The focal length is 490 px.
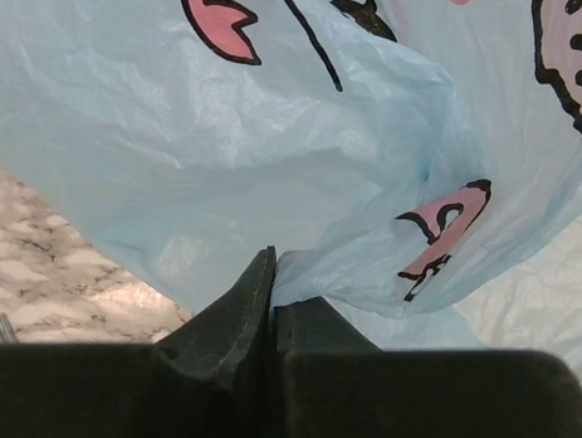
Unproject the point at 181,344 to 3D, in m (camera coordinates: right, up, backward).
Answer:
(-0.018, -0.020, -0.082)

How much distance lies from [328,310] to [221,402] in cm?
4.3

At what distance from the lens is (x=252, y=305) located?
10.2cm

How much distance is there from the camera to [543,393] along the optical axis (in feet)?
0.10

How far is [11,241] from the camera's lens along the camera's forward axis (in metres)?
0.28

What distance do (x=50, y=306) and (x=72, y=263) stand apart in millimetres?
28

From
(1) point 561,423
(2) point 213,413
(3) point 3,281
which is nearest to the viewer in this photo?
(1) point 561,423

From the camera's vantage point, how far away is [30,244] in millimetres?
278

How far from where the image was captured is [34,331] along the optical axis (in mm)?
284

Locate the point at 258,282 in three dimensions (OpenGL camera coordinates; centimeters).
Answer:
(-0.8, -1.5, -11.7)

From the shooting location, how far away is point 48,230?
10.92 inches

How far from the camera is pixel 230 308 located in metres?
0.10

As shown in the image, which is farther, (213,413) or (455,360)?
(213,413)

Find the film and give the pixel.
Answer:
(209,121)

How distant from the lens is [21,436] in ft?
0.10

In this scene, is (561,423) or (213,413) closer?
(561,423)

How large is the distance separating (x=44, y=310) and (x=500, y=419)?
0.978ft

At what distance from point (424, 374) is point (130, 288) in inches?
10.81
